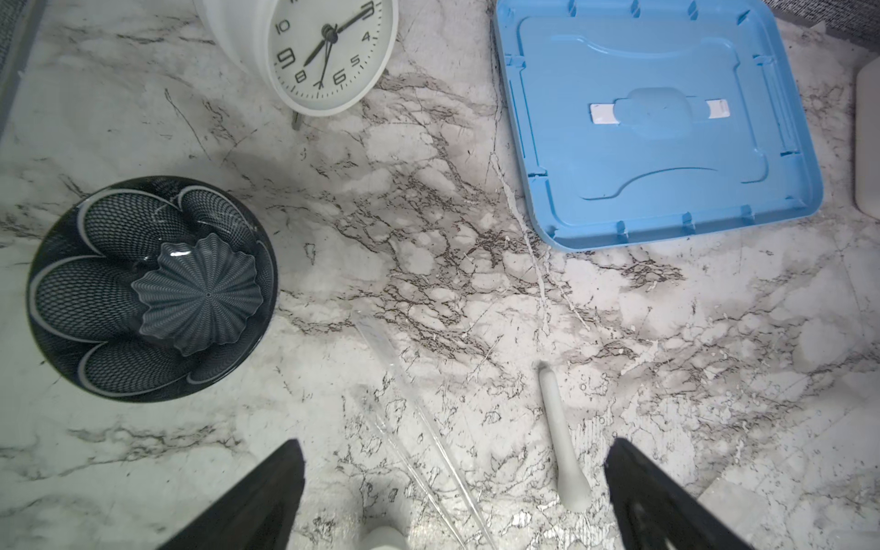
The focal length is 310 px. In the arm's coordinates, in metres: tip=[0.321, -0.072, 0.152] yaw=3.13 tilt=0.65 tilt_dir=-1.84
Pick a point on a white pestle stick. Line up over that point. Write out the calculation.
White pestle stick: pixel (559, 438)
Going straight down, the gripper lands at: (412, 386)
Gap right in the picture ≈ 0.115 m
Gap up in the picture ≈ -0.040 m
Picture right, in the arm's axes = (cos(yaw), sin(yaw)) = (cos(3.13), sin(3.13)) = (-1.000, 0.012)
Picture up, in the arm's axes = (-sin(yaw), cos(yaw)) = (-0.012, -1.000)
Move = gap right × picture right + gap up × picture up = 0.115 × (-1.000, 0.012) + (-0.040) × (-0.012, -1.000) = (-0.115, 0.041) m
Target = tip + move = (0.321, -0.072) + (-0.115, 0.041) = (0.206, -0.031) m
Distance to move = √((-0.115)² + 0.041²) = 0.122 m
Lined up before moving (within 0.02 m)? 0.122 ≥ 0.02, so no
